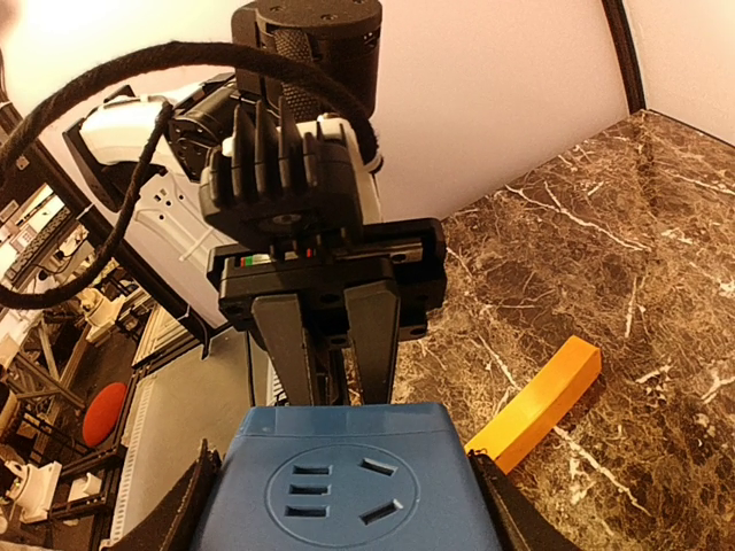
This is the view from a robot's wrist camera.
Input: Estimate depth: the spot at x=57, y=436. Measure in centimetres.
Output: 218.3 centimetres
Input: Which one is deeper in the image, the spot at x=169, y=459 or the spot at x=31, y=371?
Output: The spot at x=31, y=371
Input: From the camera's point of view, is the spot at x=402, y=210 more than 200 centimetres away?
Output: Nope
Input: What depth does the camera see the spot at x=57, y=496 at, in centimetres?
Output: 62.1 centimetres
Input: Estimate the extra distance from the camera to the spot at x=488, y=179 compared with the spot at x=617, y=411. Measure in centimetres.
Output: 36.2 centimetres
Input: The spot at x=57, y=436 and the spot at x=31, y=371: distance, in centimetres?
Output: 68.8 centimetres
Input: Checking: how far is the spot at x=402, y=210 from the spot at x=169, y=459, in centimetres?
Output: 59.0 centimetres
